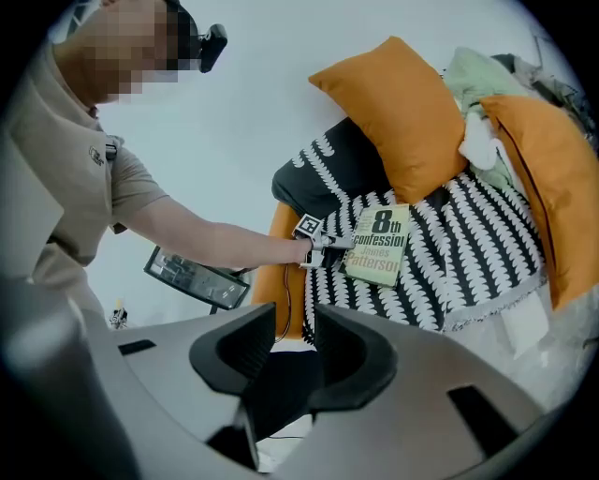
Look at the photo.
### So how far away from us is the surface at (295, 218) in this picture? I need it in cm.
65.7 cm

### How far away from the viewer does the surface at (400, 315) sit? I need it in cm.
27.5 cm

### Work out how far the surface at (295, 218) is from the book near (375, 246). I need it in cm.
38.2 cm

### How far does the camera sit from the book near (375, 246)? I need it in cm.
38.7 cm

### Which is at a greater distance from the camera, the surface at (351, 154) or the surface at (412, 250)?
The surface at (351, 154)

